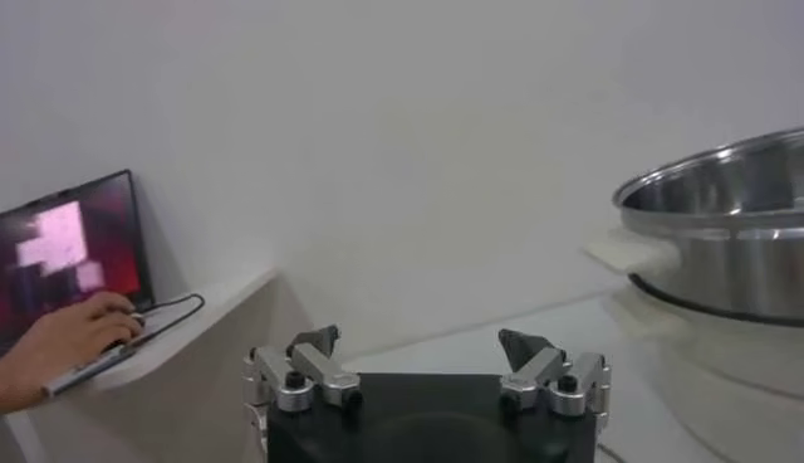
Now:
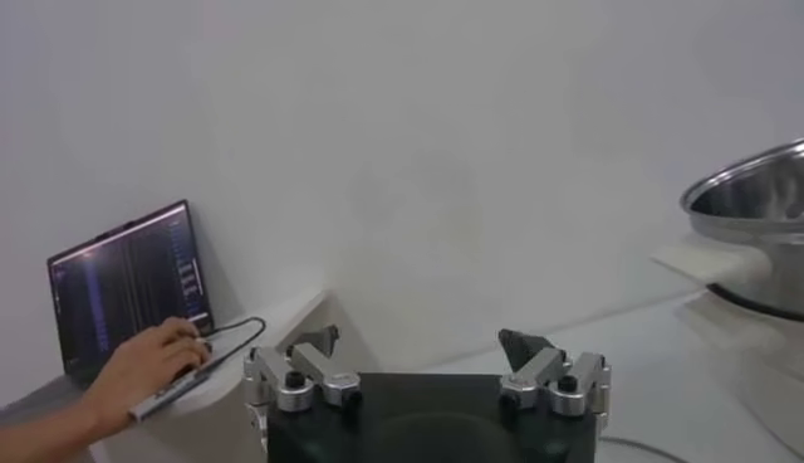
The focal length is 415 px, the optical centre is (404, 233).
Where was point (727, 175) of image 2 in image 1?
[659, 175]
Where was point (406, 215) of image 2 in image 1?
[358, 199]
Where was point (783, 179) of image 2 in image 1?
[706, 184]
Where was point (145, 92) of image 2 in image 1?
[86, 51]
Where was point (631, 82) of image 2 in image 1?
[583, 82]
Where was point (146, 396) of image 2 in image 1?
[64, 371]
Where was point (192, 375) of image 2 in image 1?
[118, 350]
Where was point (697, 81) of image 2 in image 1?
[644, 86]
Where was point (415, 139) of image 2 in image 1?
[371, 122]
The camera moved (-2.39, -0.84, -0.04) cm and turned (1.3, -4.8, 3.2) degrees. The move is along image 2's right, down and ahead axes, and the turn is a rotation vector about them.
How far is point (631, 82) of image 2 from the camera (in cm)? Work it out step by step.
Same point in image 1: (583, 82)
Lens distortion: small
Corrected for the turn = (583, 82) rotated by (-1.3, 4.8, -3.2) degrees = (615, 76)
Shift in x = 615 − 631 = -16 px
Pixels from centre = 615 − 404 = 211 px
Depth = (focal length × move right − pixels from centre × move ahead) / shift = (415 × (-2.39) − 211 × (-0.04)) / (-16) = (-991.85 − (-8.44)) / (-16) = -983.41 / (-16) = 61.5 cm
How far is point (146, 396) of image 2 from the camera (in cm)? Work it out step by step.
Same point in image 1: (64, 371)
Lens distortion: small
Corrected for the turn = (64, 371) rotated by (-1.3, 4.8, -3.2) degrees = (124, 390)
Shift in x = 124 − 146 = -22 px
Pixels from centre = 124 − 404 = -280 px
Depth = (focal length × move right − pixels from centre × move ahead) / shift = (415 × (-2.39) − (-280) × (-0.04)) / (-22) = (-991.85 − 11.2) / (-22) = -1003.05 / (-22) = 45.6 cm
